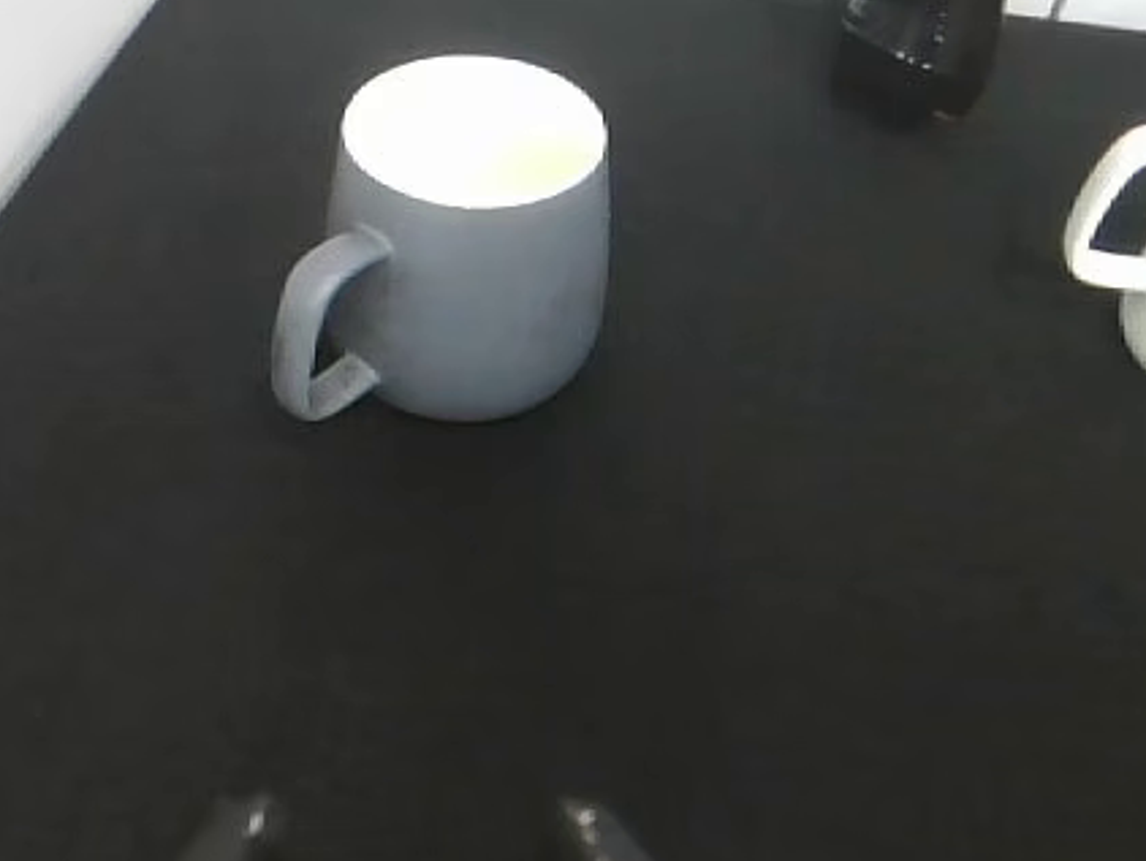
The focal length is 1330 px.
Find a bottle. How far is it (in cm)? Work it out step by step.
Pixel: (921, 17)
Edges: (850, 2), (998, 38)
Span in the image = sqrt((998 - 850)^2 + (38 - 2)^2) = 152 px
Actual span: about 5.7 cm
Distance = focal length * actual span / span in the image = 1330 * 5.7 / 152 = 49.9 cm
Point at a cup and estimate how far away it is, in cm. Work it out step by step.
Pixel: (457, 272)
Edges: (439, 58), (439, 416)
Span in the image = 416 - 58 = 358 px
Actual span: about 10.8 cm
Distance = focal length * actual span / span in the image = 1330 * 10.8 / 358 = 40.1 cm
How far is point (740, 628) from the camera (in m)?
0.350
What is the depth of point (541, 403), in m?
0.410
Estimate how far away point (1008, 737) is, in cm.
32.9
